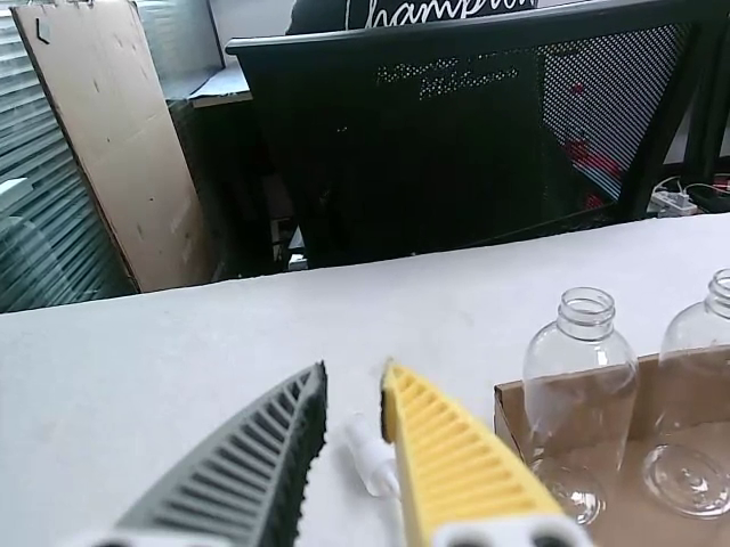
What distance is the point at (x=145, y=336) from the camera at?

approx. 16.3 inches

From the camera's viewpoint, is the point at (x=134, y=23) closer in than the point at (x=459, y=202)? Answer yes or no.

no

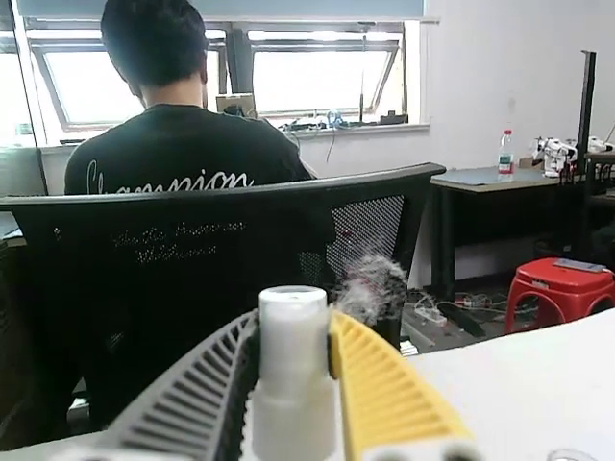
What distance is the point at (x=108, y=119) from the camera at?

approx. 75.8 inches

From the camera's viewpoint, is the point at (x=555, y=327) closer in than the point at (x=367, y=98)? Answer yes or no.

yes

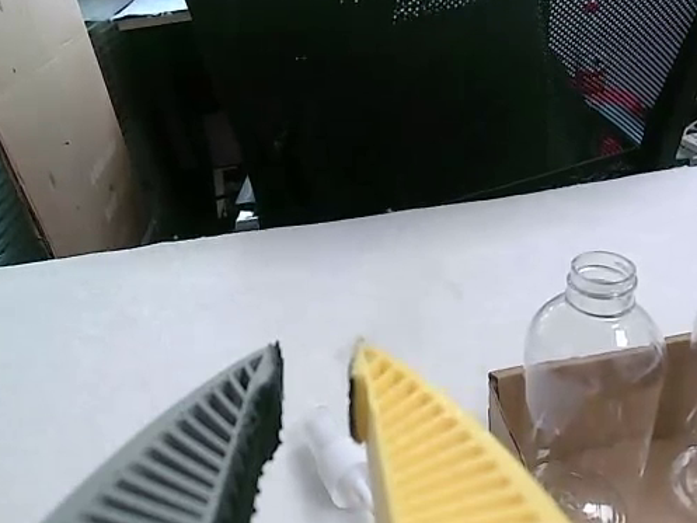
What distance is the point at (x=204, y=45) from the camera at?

approx. 21.9 inches

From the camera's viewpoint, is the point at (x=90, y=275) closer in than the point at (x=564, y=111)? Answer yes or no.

yes

